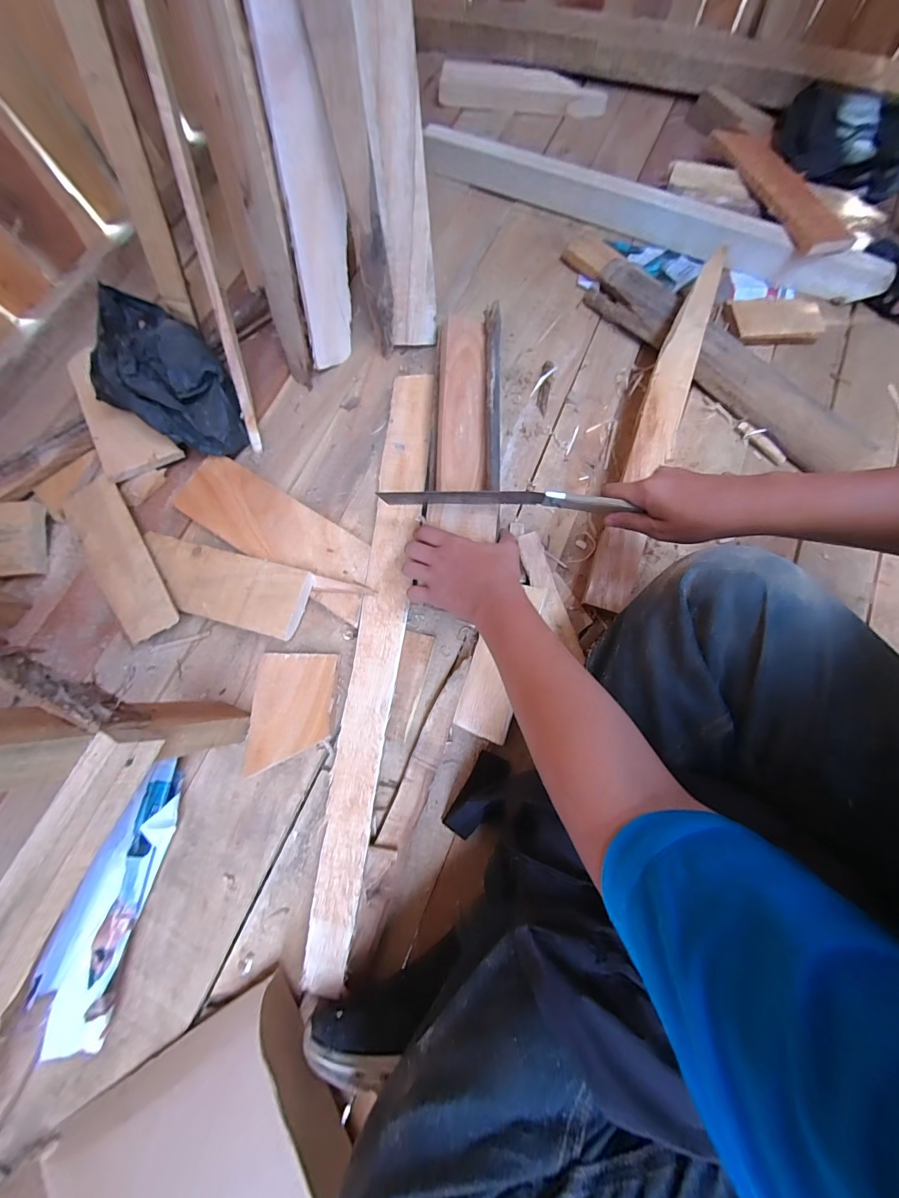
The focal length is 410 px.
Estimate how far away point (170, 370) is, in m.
0.503
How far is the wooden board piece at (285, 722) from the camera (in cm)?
46.2
